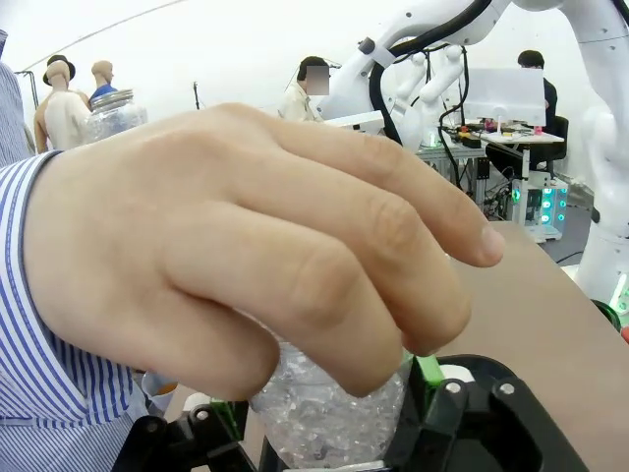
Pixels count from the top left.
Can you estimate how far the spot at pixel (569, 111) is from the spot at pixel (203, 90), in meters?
Roughly 3.81 meters.

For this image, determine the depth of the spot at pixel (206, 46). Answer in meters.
Roughly 3.02 meters.

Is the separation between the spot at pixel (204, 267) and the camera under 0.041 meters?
No.

